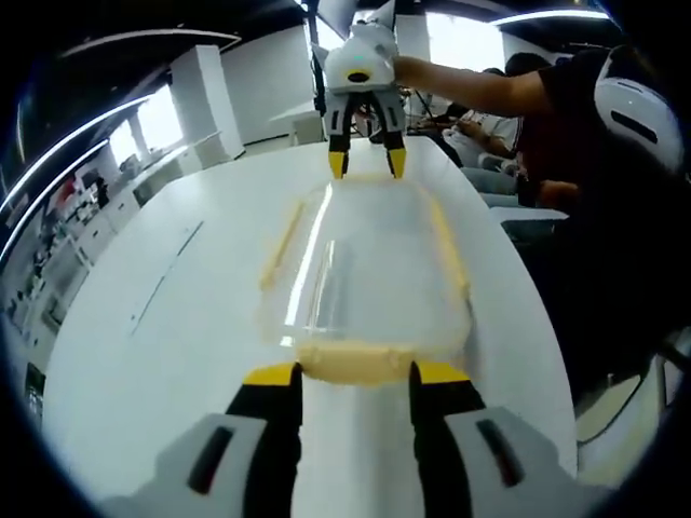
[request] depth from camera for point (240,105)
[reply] 361.0 cm.
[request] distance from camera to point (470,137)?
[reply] 106.7 cm.
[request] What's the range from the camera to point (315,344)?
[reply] 11.6 cm.
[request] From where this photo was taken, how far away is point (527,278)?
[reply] 22.1 cm.
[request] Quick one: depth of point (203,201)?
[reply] 51.6 cm.
